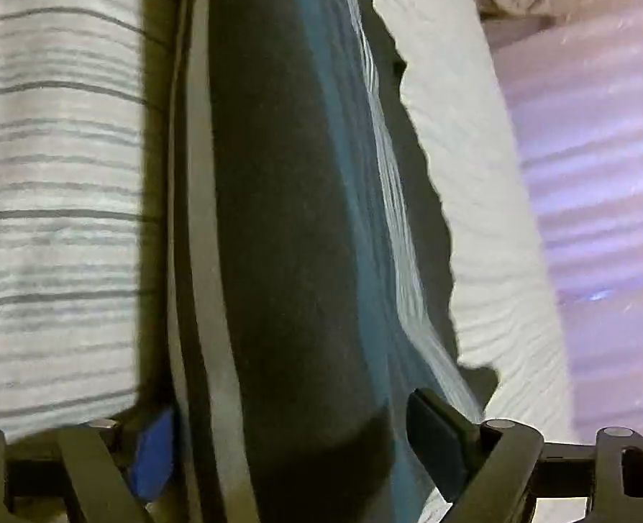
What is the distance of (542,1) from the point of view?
5.510 ft

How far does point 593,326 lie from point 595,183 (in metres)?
0.509

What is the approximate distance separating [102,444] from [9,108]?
0.070 m

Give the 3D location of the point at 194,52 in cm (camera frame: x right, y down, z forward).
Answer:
(-3.3, -5.5, 13.2)

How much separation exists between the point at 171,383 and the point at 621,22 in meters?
2.125

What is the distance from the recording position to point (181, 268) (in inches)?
4.92

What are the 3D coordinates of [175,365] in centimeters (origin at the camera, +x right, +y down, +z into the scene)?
(-3.4, 2.4, 12.0)

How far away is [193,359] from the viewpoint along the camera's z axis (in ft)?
0.397

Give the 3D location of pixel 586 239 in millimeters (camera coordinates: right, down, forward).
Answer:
(948, -84, 1764)

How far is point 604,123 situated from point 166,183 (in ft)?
6.450

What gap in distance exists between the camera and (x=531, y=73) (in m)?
1.829

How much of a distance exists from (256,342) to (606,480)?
0.083 meters

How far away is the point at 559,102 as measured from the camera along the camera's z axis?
1788mm

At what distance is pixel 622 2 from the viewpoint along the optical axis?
163.1 centimetres

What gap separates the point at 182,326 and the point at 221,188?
0.113 ft

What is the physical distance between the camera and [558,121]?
1.795 metres

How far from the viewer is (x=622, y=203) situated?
1694 millimetres

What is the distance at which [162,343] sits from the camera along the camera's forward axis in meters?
0.120
